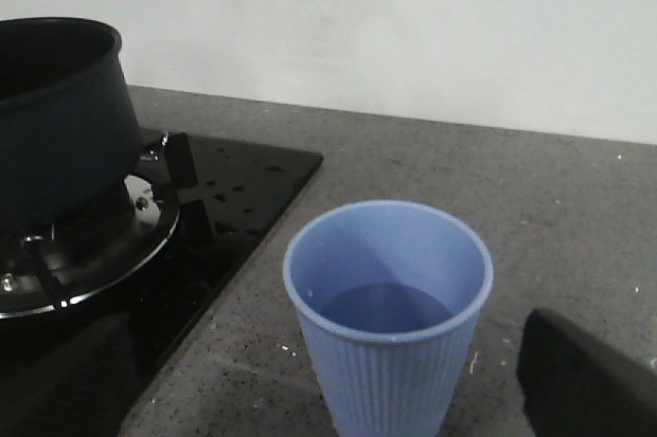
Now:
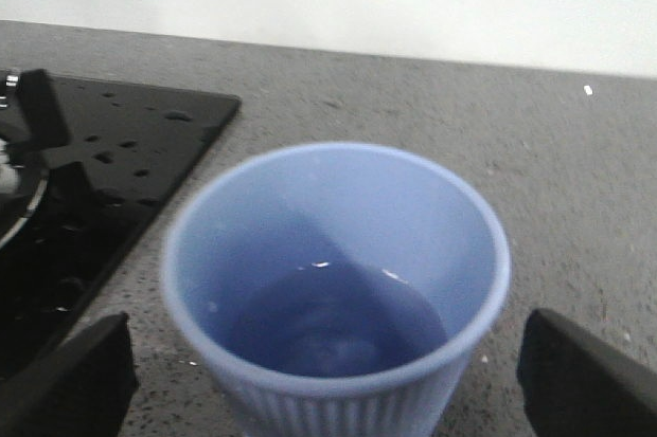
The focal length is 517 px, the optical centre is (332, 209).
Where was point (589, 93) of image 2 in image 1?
[619, 159]
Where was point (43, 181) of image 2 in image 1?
[179, 213]
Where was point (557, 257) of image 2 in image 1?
[572, 292]
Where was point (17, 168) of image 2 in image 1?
[158, 203]
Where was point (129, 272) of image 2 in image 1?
[240, 281]
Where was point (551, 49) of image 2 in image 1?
[587, 121]
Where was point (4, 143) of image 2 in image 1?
[149, 184]
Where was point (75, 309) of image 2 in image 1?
[203, 304]
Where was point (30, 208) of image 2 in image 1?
[170, 232]
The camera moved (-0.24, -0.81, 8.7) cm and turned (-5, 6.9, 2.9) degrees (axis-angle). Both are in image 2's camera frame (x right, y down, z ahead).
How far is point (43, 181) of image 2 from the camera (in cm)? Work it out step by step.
Match in image 1: (179, 213)
Lens distortion: small
With the camera's turn undone = (179, 213) rotated by (5, -6.9, -2.9) degrees = (107, 177)
Shift in x = 107 - 43 = 64 px
Pixels from centre = 107 - 332 = -225 px
Depth = (focal length × move right - pixels from centre × move ahead) / shift = (517 × (-0.24) - (-225) × 8.7) / 64 = (-124.08 - (-1957.5)) / 64 = 1833.42 / 64 = 28.6 cm
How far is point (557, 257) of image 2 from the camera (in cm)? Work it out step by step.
Match in image 1: (572, 292)
Lens distortion: small
With the camera's turn undone = (572, 292) rotated by (5, -6.9, -2.9) degrees = (501, 233)
Shift in x = 501 - 557 = -56 px
Pixels from centre = 501 - 332 = 169 px
Depth = (focal length × move right - pixels from centre × move ahead) / shift = (517 × (-0.24) - 169 × 8.7) / (-56) = (-124.08 - 1470.3) / (-56) = -1594.38 / (-56) = 28.5 cm
